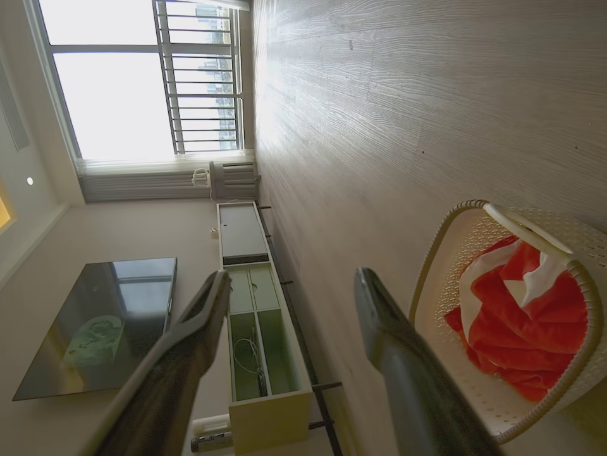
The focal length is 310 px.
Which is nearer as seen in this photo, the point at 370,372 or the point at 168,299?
the point at 370,372

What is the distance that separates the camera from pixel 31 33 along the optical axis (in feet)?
9.048

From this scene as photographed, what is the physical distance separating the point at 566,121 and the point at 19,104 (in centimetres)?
431.1

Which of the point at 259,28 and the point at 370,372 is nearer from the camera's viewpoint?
the point at 370,372

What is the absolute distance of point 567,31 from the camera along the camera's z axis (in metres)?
0.404

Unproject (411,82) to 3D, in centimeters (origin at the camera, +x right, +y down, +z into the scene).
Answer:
(25.1, -34.0, 73.6)

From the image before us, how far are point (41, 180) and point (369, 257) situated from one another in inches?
153.63

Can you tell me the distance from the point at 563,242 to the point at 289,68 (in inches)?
69.80

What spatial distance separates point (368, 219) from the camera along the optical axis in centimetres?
103.0

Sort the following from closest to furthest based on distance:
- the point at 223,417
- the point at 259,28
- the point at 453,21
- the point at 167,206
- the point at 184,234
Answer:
the point at 453,21 → the point at 223,417 → the point at 259,28 → the point at 184,234 → the point at 167,206

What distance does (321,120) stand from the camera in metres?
1.365

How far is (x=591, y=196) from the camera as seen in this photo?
1.315ft

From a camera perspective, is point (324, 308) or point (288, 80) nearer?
point (324, 308)

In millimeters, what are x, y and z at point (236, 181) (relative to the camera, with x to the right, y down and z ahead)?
(-741, -515, 3428)

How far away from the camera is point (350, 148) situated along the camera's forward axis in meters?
1.112

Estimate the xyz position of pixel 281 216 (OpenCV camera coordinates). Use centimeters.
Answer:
(-17.5, -8.7, 246.9)

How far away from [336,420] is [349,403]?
0.907 ft

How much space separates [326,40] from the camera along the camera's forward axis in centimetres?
122.2

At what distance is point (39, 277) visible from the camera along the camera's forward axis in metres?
2.478

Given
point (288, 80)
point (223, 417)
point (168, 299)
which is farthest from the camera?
point (168, 299)

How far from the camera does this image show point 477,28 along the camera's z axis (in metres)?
0.541

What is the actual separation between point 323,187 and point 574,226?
1094mm

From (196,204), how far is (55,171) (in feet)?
5.329
